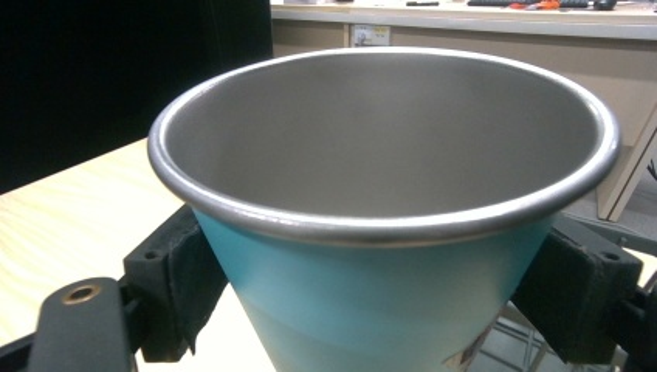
Along the camera's viewing axis, pixel 166,59 is 41.6 inches out.
The distance between the lens and pixel 327,106 is 4.0 inches.
Of pixel 462,86 and pixel 344,341, the more remote from the camera is pixel 462,86.
The range from the camera to pixel 319,16 is 61.6 inches.
The distance from the camera to pixel 278,22 is 67.8 inches.
Along the camera's viewing axis, pixel 436,31 is 53.5 inches out.
The distance from pixel 319,16 to pixel 344,341 is 67.6 inches.
